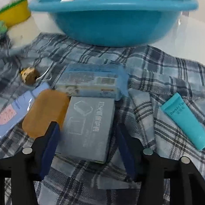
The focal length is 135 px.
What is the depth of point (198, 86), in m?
0.14
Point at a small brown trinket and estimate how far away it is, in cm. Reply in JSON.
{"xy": [29, 75], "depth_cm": 18.7}
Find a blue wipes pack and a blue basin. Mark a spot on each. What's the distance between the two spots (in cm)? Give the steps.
Blue wipes pack: at (93, 80), depth ≈ 14.3 cm
Blue basin: at (113, 17), depth ≈ 14.7 cm
Gap across the image ≈ 8.5 cm
Depth gap = 14.7 - 14.3 = 0.4 cm
Distance = √(gap across the image² + depth gap²) = √(8.5² + 0.4²) = 8.5 cm
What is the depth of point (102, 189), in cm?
8.9
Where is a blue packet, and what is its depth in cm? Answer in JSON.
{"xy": [12, 113], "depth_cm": 15.5}
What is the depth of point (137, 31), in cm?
16.9
